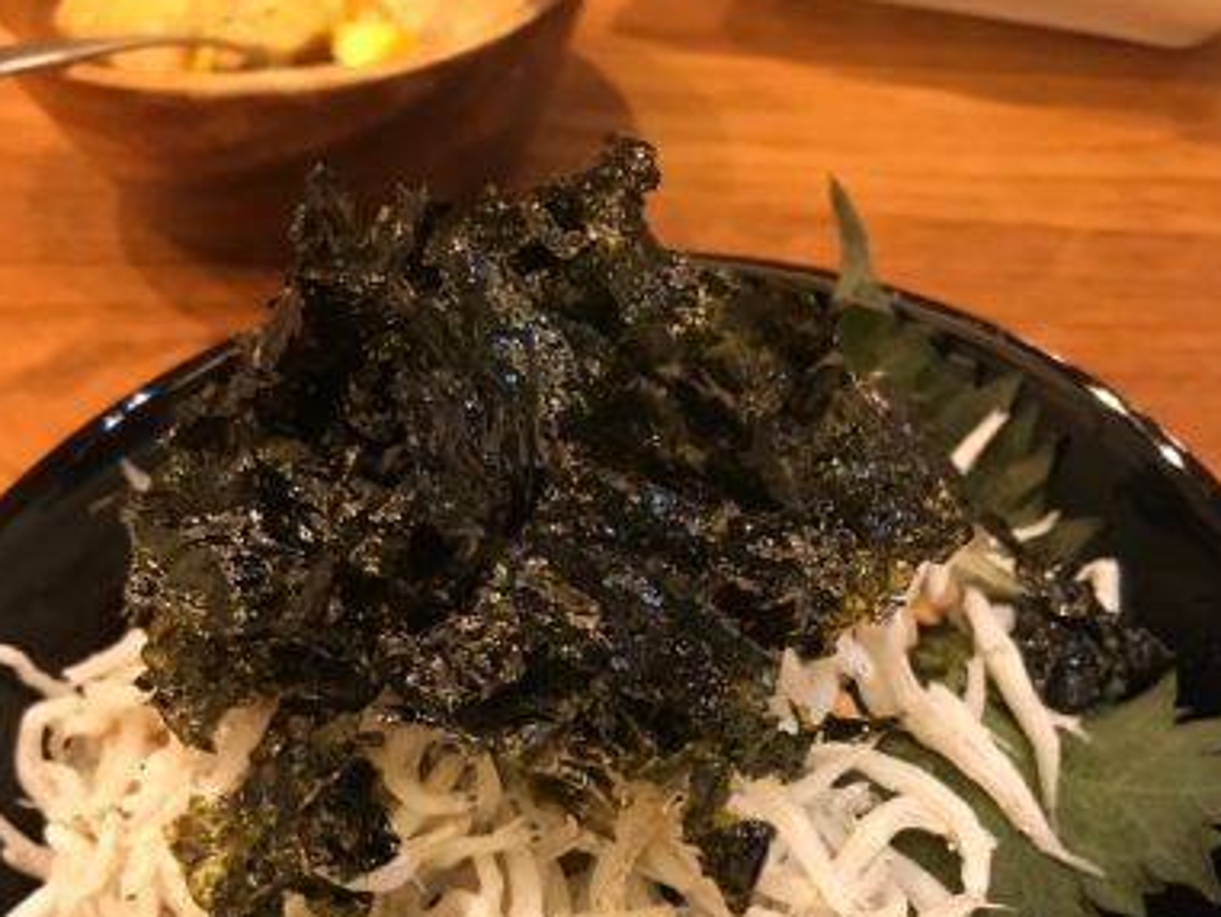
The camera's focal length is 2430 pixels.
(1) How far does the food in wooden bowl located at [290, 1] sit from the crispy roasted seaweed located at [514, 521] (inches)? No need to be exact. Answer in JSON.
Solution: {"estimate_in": 8}
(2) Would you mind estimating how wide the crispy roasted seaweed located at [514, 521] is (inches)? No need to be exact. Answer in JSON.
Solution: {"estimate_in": 4}
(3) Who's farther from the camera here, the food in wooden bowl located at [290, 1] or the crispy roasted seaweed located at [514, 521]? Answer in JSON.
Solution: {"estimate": "food in wooden bowl"}
